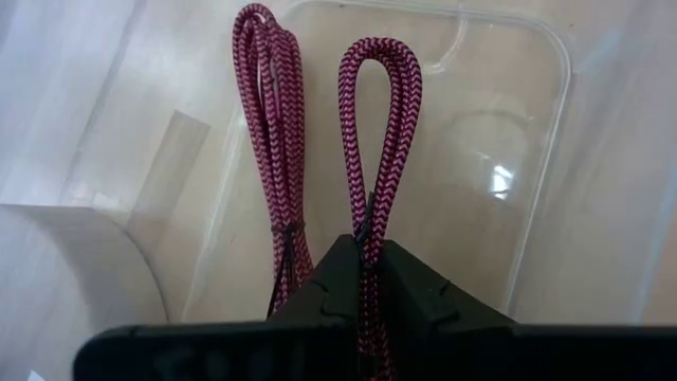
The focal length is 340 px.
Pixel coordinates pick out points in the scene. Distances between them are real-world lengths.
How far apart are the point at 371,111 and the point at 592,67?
0.084 metres

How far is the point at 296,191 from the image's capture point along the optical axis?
5.06 inches

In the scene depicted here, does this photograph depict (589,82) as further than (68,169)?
No

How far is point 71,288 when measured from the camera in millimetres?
131

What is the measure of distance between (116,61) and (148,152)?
0.195 feet

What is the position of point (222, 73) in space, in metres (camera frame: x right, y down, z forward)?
(-0.059, -0.060, 0.170)

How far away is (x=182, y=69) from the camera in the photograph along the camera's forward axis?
17.8 cm

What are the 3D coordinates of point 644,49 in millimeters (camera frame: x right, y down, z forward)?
(110, -53, 123)

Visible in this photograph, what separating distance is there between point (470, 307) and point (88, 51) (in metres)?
0.241

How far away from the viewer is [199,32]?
17.6 centimetres

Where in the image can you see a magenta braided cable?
(370, 138)

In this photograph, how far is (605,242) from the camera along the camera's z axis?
123 mm

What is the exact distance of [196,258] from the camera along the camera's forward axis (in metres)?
0.163

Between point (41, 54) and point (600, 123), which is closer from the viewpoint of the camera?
point (600, 123)

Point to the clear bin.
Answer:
(529, 159)

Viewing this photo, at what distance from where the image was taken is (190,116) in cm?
17.4

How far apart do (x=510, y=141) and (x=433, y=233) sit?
0.046m

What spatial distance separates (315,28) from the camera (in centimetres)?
15.5

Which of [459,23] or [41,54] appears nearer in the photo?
[459,23]
